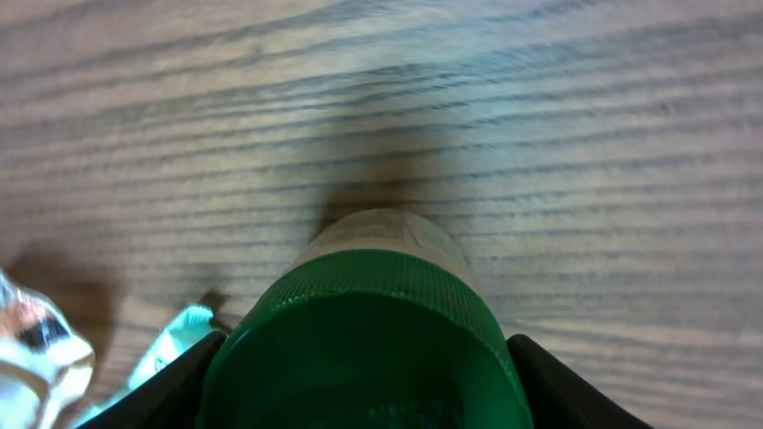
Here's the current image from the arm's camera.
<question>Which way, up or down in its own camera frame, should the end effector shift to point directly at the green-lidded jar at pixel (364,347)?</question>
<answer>Move the hand up.</answer>
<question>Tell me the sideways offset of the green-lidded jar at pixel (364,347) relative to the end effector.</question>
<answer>Roughly 0.002 m left.</answer>
